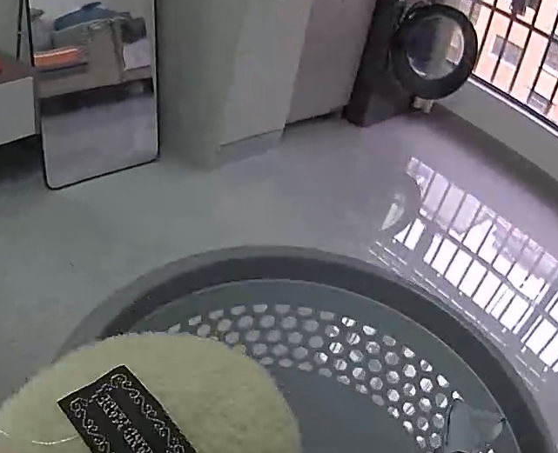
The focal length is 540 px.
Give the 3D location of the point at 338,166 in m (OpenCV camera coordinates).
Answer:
(0.230, -0.230, 2.024)

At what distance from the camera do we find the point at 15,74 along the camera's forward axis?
1.248 metres

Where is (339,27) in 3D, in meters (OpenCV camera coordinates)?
(0.269, -0.782, 2.001)

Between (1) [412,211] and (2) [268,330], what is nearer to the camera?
(2) [268,330]

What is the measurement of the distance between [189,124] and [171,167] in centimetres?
15.6

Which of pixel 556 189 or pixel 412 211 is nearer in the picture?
pixel 412 211

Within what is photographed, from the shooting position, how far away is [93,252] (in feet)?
4.285

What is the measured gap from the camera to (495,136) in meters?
2.670

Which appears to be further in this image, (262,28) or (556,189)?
(556,189)

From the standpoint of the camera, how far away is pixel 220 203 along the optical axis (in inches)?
63.96

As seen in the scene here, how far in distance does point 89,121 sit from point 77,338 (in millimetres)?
1431

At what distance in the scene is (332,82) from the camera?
85.56 inches

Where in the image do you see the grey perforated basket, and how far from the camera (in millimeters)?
(326, 353), 347 millimeters

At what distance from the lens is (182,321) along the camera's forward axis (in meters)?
0.291

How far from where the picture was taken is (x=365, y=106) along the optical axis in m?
2.337

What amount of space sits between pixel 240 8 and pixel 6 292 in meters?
1.013

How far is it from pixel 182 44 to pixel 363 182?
81.0 centimetres

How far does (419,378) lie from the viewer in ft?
1.069
